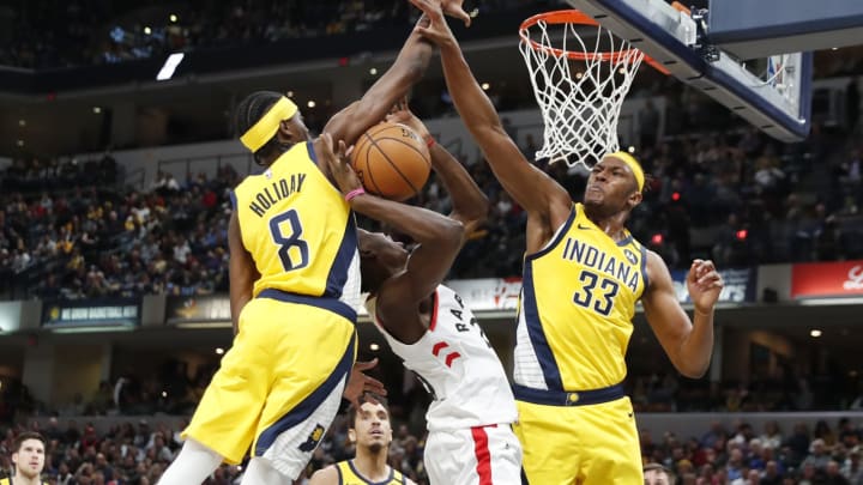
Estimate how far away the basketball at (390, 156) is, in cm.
490.6
